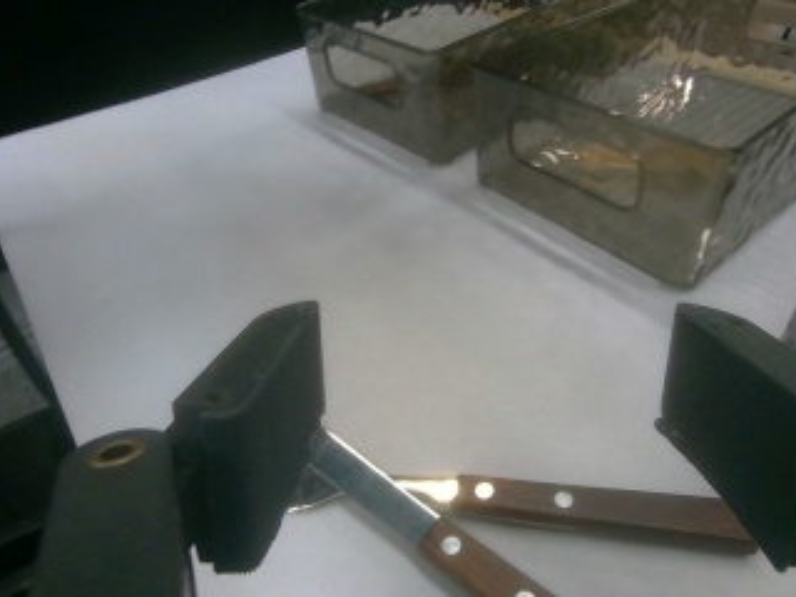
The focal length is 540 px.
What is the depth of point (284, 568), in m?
0.181
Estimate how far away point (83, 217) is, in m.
0.350
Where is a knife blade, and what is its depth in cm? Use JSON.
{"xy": [478, 570], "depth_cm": 16.6}
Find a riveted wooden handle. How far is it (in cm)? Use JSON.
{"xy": [570, 506], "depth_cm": 17.9}
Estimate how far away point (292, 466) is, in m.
0.083
